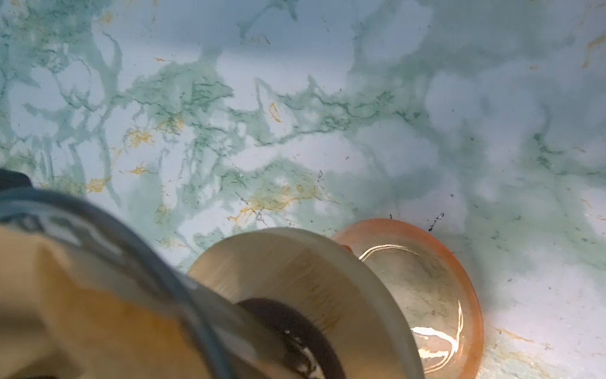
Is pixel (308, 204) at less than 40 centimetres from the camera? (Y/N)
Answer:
Y
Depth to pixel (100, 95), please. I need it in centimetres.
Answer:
36.3 centimetres, roughly.
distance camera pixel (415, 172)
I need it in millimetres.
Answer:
About 199 millimetres from the camera.
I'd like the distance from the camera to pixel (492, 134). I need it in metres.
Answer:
Roughly 0.173 metres from the viewpoint.
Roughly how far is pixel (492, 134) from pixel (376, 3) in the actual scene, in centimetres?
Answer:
approx 8.8 centimetres
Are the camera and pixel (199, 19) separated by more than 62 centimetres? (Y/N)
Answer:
N
